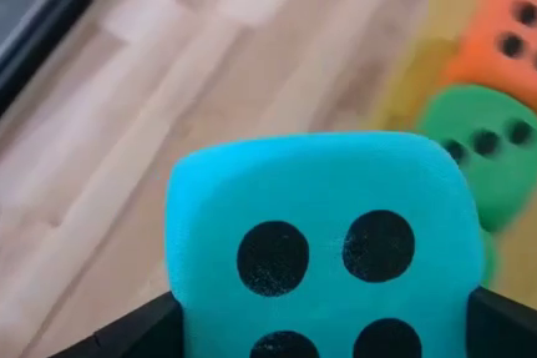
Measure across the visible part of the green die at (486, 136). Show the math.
Actual size ≈ 8.0 cm
Edges: (453, 88), (529, 198)
Size in the image = √((529 − 453)² + (198 − 88)²) = 134 px
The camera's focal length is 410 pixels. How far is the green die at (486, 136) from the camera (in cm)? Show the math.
Distance from the camera = focal length × actual size ÷ size in the image = 410 × 8.0 ÷ 134 = 24.5 cm
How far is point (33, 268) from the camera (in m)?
0.317
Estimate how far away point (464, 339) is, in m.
0.096
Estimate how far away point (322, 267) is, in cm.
9.2
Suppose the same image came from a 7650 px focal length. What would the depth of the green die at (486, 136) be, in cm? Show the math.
Distance from the camera = focal length × actual size ÷ size in the image = 7650 × 8.0 ÷ 134 = 456.7 cm
